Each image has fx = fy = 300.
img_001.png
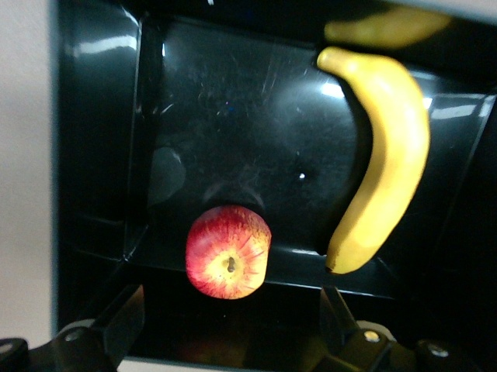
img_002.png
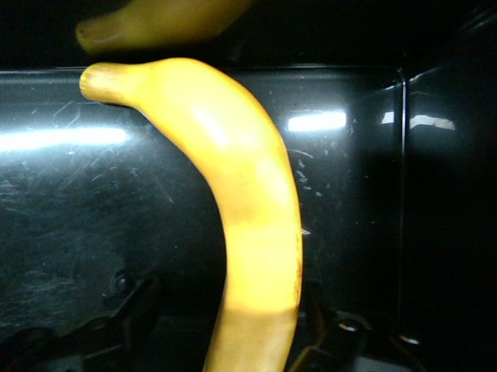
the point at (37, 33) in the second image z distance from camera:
0.110 meters.
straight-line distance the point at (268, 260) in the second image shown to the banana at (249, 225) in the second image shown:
0.016 meters.
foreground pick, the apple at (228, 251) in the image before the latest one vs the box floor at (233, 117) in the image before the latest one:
The apple.
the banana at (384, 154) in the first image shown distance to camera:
0.235 meters.
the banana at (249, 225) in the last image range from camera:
0.115 meters.
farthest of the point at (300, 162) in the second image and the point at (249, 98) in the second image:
The point at (300, 162) in the second image.
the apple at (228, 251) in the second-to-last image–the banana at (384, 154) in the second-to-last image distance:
0.142 meters.
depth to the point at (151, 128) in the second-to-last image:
0.253 meters.
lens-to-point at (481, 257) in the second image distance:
0.118 meters.
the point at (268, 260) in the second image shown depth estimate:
0.115 meters.
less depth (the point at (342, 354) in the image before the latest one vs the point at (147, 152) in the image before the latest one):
The point at (342, 354) in the image before the latest one.
